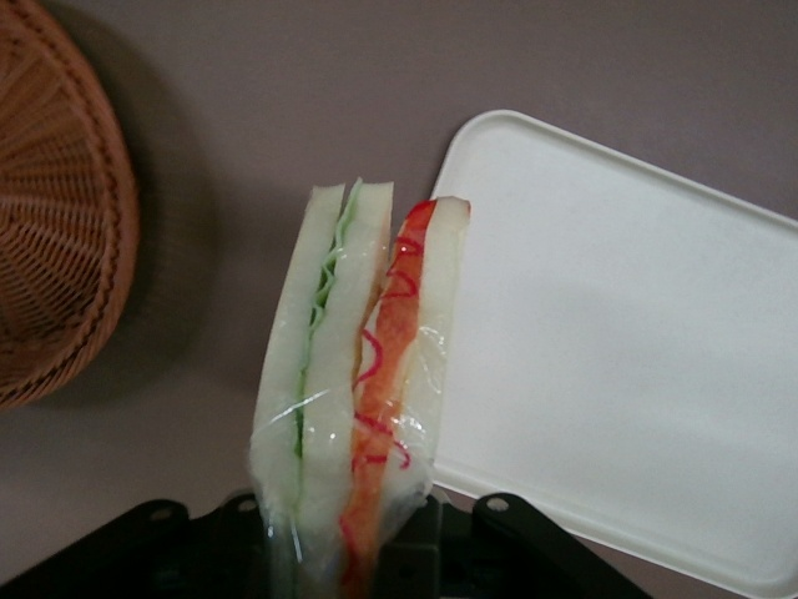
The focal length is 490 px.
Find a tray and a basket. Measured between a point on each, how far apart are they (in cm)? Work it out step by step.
Tray: pixel (621, 377), depth ~ 34.6 cm
Basket: pixel (67, 184), depth ~ 32.8 cm
Difference across the image ~ 40.9 cm
Depth difference = 34.6 - 32.8 = 1.8 cm
Distance = sqrt(difference across the image**2 + depth difference**2) = sqrt(40.9**2 + 1.8**2) = 40.9 cm
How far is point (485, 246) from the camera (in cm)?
33.0
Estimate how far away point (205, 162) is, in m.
0.334
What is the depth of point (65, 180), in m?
0.328
